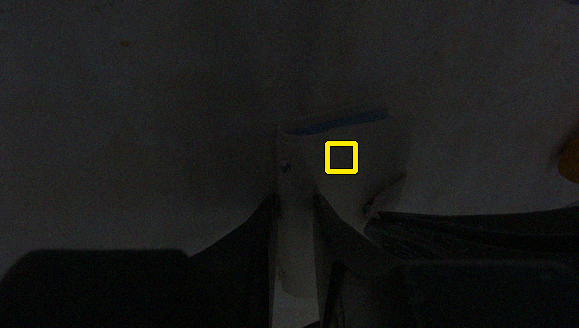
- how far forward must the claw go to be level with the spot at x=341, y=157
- 1.2cm or so.
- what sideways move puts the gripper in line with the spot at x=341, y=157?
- Maybe 2.2cm to the right.
